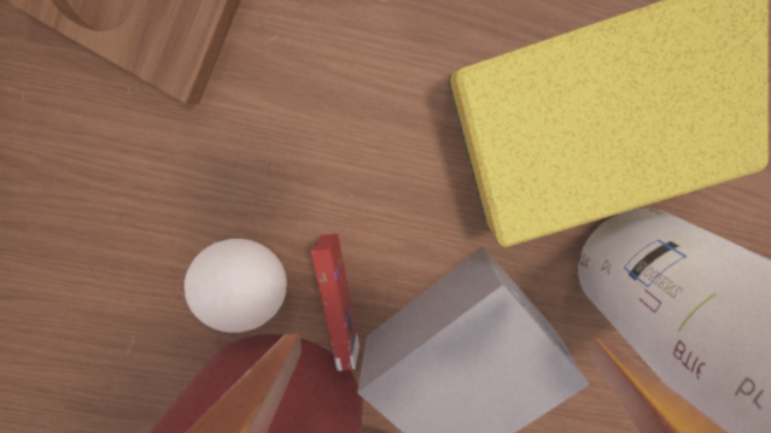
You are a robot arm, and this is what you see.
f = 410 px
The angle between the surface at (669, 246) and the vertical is 0°.
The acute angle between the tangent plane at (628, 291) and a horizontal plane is 90°.
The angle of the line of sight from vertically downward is 17°.
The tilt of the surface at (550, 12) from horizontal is 0°.
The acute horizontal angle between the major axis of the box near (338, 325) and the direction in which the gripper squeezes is 82°.
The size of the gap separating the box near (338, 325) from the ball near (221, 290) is 0.015 m.
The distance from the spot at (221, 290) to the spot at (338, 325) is 0.051 m.
